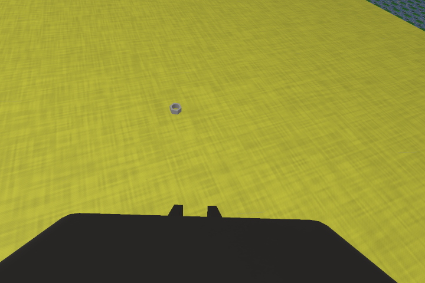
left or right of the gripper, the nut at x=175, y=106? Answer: left
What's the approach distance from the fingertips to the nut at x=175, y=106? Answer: about 6.5 centimetres
